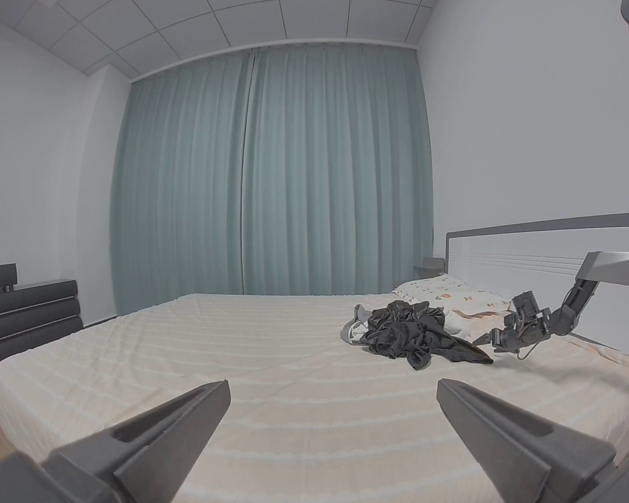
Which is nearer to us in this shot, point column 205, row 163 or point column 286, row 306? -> Point column 286, row 306, it seems.
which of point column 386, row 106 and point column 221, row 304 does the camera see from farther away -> I'd go with point column 386, row 106.
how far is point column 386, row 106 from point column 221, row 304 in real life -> I get 2.19 meters.
